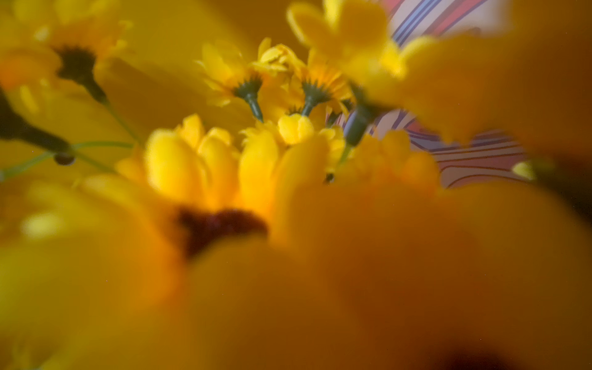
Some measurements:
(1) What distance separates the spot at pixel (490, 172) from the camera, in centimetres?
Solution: 26.4 centimetres
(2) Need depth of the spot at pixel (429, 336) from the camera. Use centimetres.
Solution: 4.4 centimetres
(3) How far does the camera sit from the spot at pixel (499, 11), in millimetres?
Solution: 216 millimetres
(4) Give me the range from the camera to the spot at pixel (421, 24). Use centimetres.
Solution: 26.1 centimetres
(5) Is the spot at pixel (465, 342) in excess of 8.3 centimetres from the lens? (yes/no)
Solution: no
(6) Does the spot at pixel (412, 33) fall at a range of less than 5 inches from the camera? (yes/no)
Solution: no
